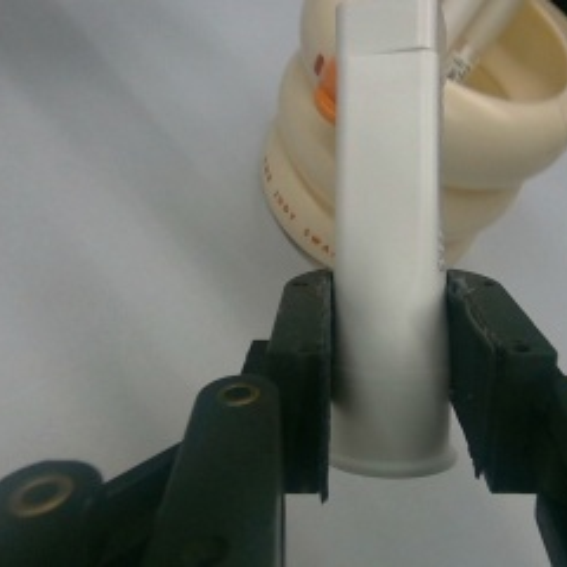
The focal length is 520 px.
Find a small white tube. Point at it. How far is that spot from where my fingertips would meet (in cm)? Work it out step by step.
Where the fingertips would meet: at (384, 312), depth: about 11.2 cm
Small white tube: at (390, 372), depth: about 8.4 cm
Ahead = object depth - fingertip depth = 8.4 - 11.2 = -2.8 cm
Right of the fingertips: about -0.1 cm
Down from the fingertips: about 0.8 cm
Straight-line distance = sqrt(ahead^2 + right^2 + down^2) = sqrt((-2.8)^2 + (-0.1)^2 + 0.8^2) = 2.9 cm
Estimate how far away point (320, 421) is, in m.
0.068
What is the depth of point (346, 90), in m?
0.086
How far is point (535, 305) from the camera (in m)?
0.252
